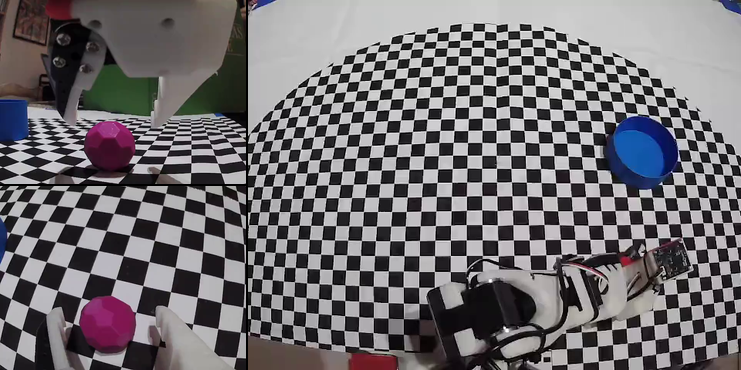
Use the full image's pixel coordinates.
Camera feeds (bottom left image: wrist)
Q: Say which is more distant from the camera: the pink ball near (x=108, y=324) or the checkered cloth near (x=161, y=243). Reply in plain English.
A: Farther: the checkered cloth
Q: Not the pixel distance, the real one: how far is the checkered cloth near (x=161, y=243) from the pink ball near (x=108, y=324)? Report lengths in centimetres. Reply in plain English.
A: About 8.6 centimetres apart.
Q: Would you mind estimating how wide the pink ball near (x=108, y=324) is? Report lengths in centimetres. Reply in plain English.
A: I'd say 3.2 centimetres.
